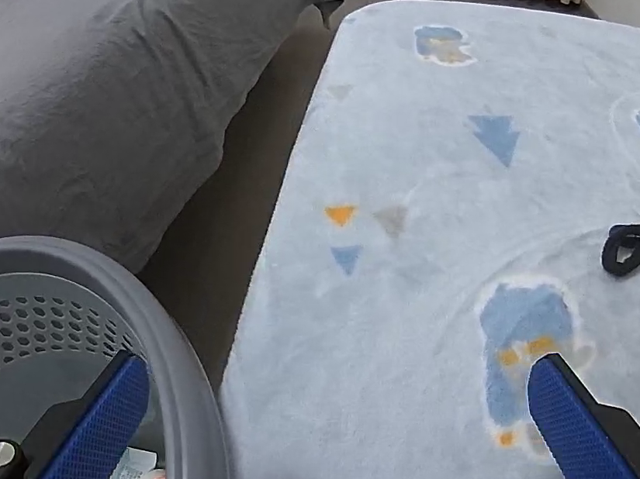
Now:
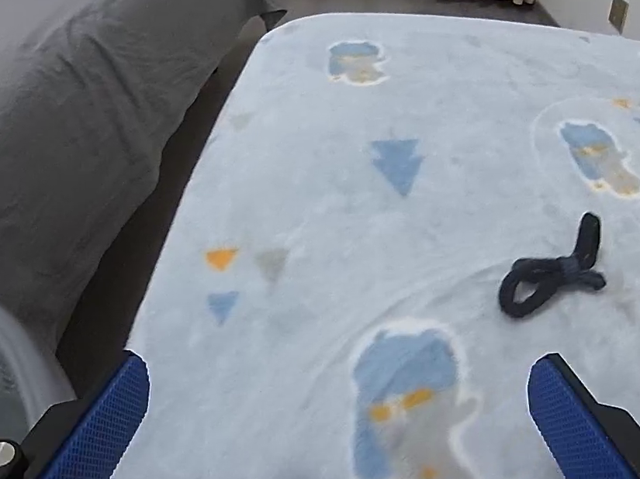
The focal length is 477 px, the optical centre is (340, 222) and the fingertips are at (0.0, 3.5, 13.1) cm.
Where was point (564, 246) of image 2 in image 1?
out of view
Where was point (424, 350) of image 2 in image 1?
[542, 302]
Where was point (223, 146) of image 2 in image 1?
[327, 114]
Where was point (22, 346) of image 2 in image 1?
[138, 293]
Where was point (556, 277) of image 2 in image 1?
out of view
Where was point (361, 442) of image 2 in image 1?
[492, 384]
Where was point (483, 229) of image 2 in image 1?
[581, 200]
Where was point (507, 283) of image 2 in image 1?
[609, 245]
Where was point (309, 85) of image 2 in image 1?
[402, 63]
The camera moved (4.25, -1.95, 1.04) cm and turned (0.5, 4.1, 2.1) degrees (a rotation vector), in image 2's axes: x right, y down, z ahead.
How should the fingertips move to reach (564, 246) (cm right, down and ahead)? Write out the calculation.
Same point in image 1: out of view, so can't triangulate
Depth by eye ≈ 23.5 cm
Right of the camera ≈ 12.0 cm
Down from the camera ≈ 1.2 cm
From the fingertips = (right, down, depth) − fingertips = (12.0, 1.2, 23.5) − (0.0, 3.5, 13.1) = (12.0, -2.3, 10.4) cm
Between the fingers? no
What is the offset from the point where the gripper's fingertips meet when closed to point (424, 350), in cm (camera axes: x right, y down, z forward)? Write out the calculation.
Same point in image 1: (542, 302)
Lens distortion: too large to triangulate
Depth by eye ≈ 19.5 cm
Right of the camera ≈ 3.6 cm
Down from the camera ≈ 5.4 cm
From the fingertips = (right, down, depth) − fingertips = (3.6, 5.4, 19.5) − (0.0, 3.5, 13.1) = (3.6, 1.9, 6.4) cm
Between the fingers? no
